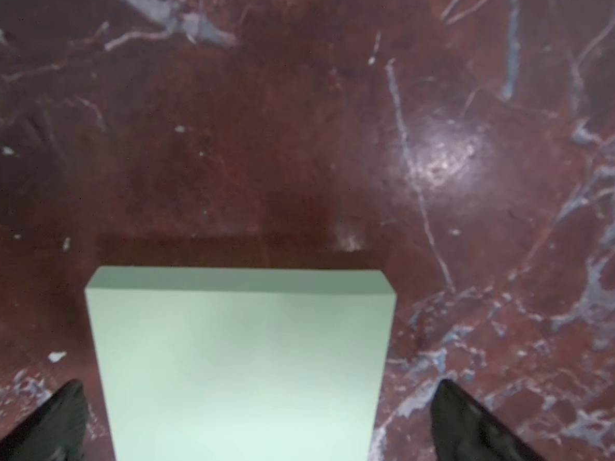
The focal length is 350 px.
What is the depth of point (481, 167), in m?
0.085
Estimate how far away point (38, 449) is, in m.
0.075
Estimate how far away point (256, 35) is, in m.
0.076
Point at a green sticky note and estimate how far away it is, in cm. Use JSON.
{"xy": [243, 359], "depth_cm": 9.5}
